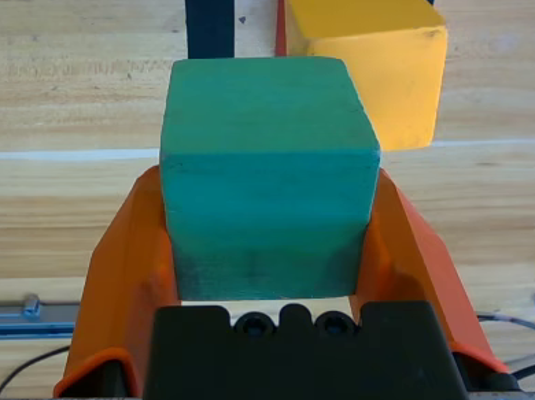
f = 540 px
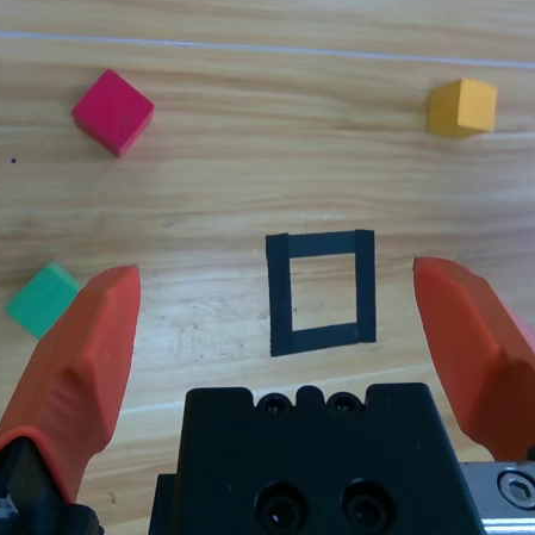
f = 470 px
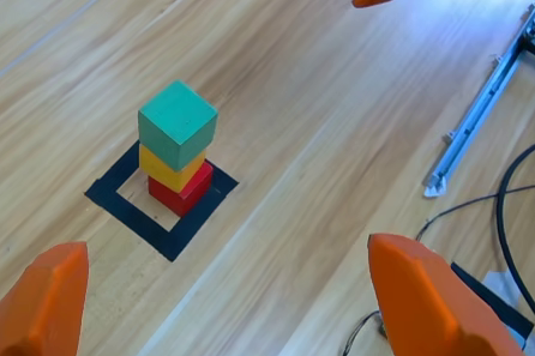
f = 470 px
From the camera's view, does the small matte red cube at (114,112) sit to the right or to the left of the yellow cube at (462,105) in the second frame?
Left

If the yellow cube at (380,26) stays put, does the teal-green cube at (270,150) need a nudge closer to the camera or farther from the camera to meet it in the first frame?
Farther

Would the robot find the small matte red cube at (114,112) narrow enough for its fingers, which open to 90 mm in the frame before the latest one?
Yes

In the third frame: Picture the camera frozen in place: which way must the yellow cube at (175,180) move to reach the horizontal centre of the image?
Right

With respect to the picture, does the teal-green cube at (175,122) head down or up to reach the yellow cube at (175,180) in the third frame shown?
Down

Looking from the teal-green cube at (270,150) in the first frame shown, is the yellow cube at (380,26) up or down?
Up

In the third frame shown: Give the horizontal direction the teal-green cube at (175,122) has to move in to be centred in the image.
Right

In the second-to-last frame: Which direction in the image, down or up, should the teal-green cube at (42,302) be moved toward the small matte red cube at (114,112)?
Up

